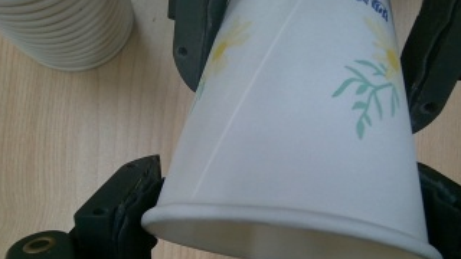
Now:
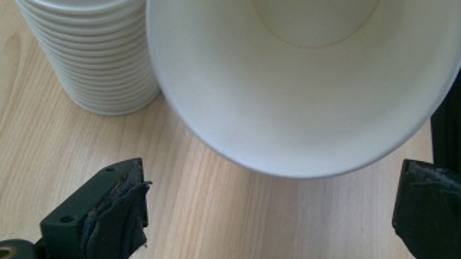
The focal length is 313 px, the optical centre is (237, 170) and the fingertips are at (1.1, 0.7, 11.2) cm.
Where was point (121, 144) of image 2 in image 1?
[99, 104]
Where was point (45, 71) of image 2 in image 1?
out of view
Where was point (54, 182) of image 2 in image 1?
[34, 159]
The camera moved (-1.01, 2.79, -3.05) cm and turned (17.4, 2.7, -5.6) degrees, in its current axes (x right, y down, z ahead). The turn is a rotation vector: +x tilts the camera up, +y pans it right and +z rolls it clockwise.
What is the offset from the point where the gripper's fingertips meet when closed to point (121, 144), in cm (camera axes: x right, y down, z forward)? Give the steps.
Match in image 1: (99, 104)
Lens distortion: small
Corrected for the turn = (99, 104) rotated by (-17.4, -2.7, 5.6) degrees = (87, 186)
Disparity in y = 186 - 144 = 42 px
Pixels from centre = 186 - 170 = 16 px
Depth = (focal length · move down - pixels from centre · move ahead) / disparity = (313 · 2.79 - 16 · (-3.05)) / 42 = (873.27 - (-48.8)) / 42 = 922.07 / 42 = 22.0 cm
Right of the camera = (x - centre x) · depth / focal length = (121 - 237) · 22.0 / 313 = -8.2 cm
Down from the camera = (y - centre y) · depth / focal length = (144 - 170) · 22.0 / 313 = -1.8 cm
From the fingertips = (right, down, depth) - fingertips = (-8.2, -1.8, 22.0) - (1.1, 0.7, 11.2) = (-9.3, -2.5, 10.8) cm
If I closed now, would that point be between the fingertips? no
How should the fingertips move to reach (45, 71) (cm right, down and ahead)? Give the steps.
Match in image 1: out of view, so can't triangulate
Depth ≈ 23.1 cm
Right of the camera ≈ -14.3 cm
Down from the camera ≈ -7.4 cm
From the fingertips = (right, down, depth) - fingertips = (-14.3, -7.4, 23.1) - (1.1, 0.7, 11.2) = (-15.4, -8.1, 11.9) cm
If I closed now, would that point be between the fingertips? no
